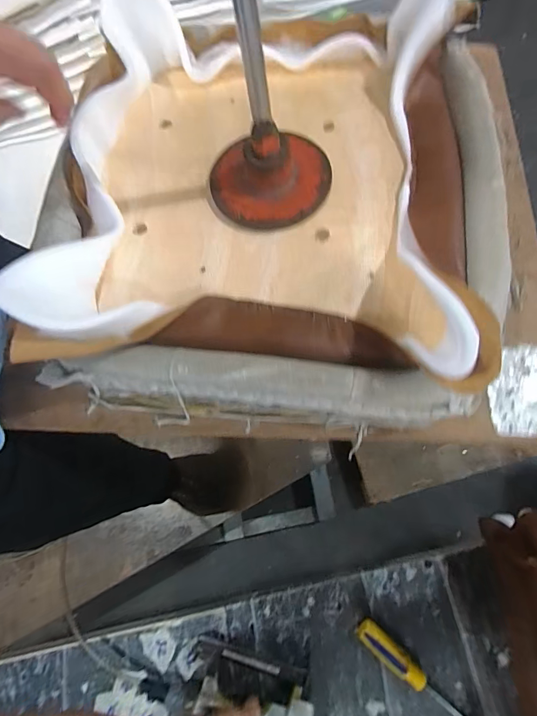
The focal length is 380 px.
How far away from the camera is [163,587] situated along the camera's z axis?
1.308 meters

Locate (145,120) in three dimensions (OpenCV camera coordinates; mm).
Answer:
(-166, -325, 537)

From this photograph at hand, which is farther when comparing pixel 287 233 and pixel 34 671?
pixel 34 671

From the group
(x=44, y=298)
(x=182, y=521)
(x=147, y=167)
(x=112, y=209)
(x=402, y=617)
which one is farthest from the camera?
(x=182, y=521)

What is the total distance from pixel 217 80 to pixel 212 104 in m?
0.044

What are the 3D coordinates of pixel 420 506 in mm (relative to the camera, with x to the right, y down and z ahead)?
(515, 502, 1259)

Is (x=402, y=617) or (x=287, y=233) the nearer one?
(x=287, y=233)

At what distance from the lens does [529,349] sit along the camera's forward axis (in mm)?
415

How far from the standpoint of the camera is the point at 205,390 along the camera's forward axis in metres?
0.409

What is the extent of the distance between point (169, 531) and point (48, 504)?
2.199ft

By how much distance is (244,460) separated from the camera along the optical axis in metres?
1.128

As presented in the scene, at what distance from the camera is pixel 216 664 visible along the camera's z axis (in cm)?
58.6

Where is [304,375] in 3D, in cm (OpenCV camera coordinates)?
(3.6, 1.7, 37.1)

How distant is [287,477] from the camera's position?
1166mm

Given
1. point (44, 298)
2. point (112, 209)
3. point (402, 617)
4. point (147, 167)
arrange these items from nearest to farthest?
point (44, 298) → point (112, 209) → point (147, 167) → point (402, 617)

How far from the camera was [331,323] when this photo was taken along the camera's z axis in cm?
41.3

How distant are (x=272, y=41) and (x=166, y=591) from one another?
1.461m

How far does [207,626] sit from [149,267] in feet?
1.834

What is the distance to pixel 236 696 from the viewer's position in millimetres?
588

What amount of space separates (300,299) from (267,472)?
2.675 feet

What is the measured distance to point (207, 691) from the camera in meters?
0.561

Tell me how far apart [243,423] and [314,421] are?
0.078 m

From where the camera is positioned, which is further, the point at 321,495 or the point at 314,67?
the point at 321,495
